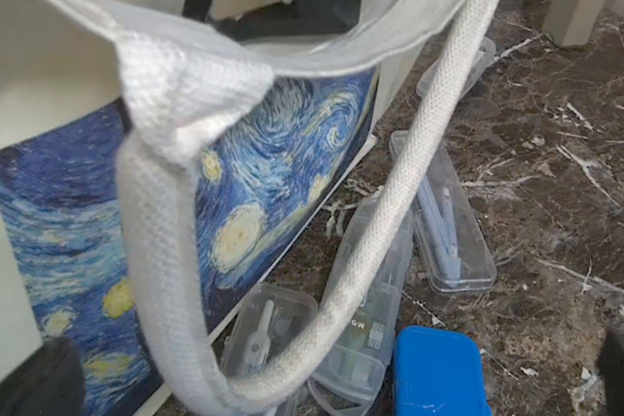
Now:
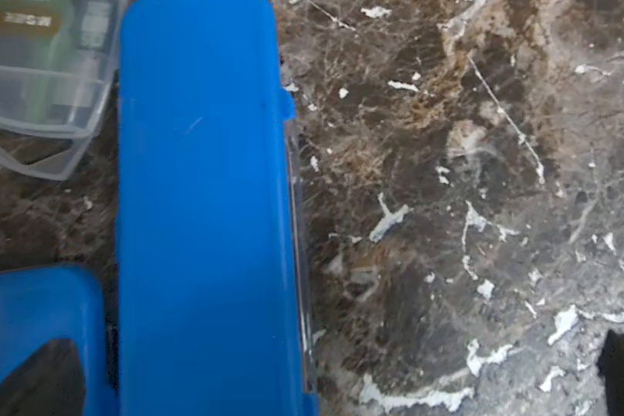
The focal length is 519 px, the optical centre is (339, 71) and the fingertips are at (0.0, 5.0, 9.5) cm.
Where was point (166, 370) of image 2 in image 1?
out of view
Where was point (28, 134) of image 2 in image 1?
[332, 392]
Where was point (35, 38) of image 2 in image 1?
[352, 334]
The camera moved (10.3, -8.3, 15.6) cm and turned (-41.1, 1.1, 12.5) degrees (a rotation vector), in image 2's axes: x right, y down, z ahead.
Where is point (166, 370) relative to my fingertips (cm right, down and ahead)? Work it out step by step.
Match in image 1: out of view, so can't triangulate
Estimated depth ≈ 14.5 cm
Right of the camera ≈ -4.8 cm
Down from the camera ≈ 7.8 cm
Offset = (right, down, depth) - fingertips = (-4.8, 7.8, 14.5) - (0.0, 5.0, 9.5) = (-4.8, 2.8, 5.0) cm
Between the fingers? no
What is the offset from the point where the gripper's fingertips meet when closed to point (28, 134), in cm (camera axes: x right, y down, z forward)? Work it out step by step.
Match in image 1: (332, 392)
Lens distortion: small
Corrected for the turn = (332, 392) rotated by (41.1, -1.1, -12.5) degrees = (345, -16)
Disparity in x = 345 - 28 = 317 px
Pixels from centre = 345 - 339 = 6 px
Depth = (focal length · move right - pixels from centre · move ahead) / disparity = (519 · 10.3 - 6 · 15.6) / 317 = (5345.7 - 93.6) / 317 = 5252.1 / 317 = 16.6 cm
Right of the camera = (x - centre x) · depth / focal length = (28 - 339) · 16.6 / 519 = -9.9 cm
Down from the camera = (y - centre y) · depth / focal length = (134 - 71) · 16.6 / 519 = 2.0 cm
Offset = (right, down, depth) - fingertips = (-9.9, 2.0, 16.6) - (0.0, 5.0, 9.5) = (-9.9, -3.0, 7.1) cm
Between the fingers? no
